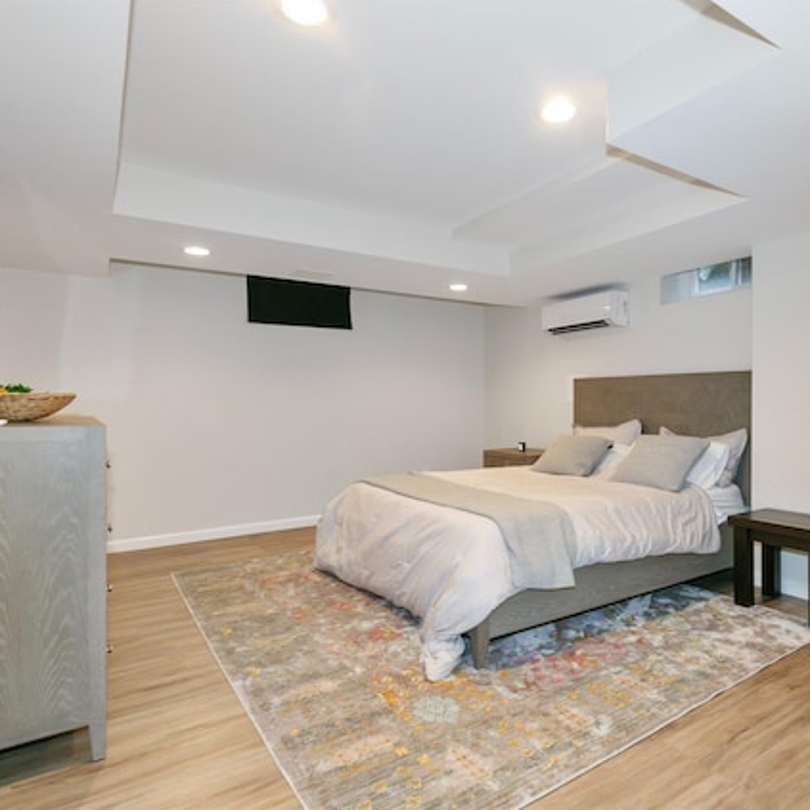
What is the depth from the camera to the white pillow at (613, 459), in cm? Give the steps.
Edges: (590, 476), (632, 445)
True size parallel to the image plane ≈ 40.0 cm
Size in the image = √((632 - 590)² + (476 - 445)²) = 52 px
Focal length ≈ 570 px
Depth = focal length · true size / size in the image = 570 · 40.0 / 52 = 438.5 cm
